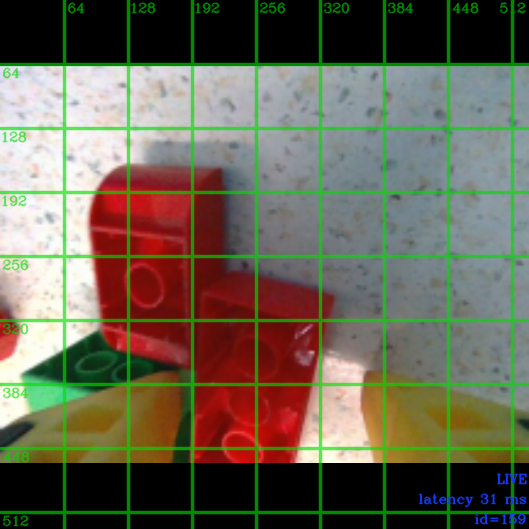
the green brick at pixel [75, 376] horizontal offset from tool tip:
Left by 0.07 m.
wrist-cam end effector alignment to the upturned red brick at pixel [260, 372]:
Left by 0.00 m; up by 0.01 m.
